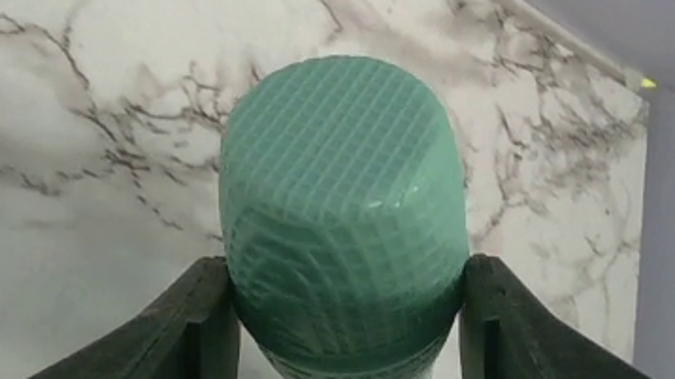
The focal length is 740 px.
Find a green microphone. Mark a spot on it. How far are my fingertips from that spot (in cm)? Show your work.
Where the fingertips would meet: at (353, 272), depth ≈ 14.9 cm
Green microphone: at (344, 208), depth ≈ 10.6 cm
Ahead = object depth - fingertip depth = 10.6 - 14.9 = -4.3 cm
Right of the fingertips ≈ 0.0 cm
Down from the fingertips ≈ -1.5 cm
Total distance = √(ahead² + right² + down²) = √((-4.3)² + 0.0² + (-1.5)²) = 4.6 cm
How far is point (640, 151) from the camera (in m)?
0.506
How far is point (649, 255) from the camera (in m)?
0.519
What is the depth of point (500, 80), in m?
0.372
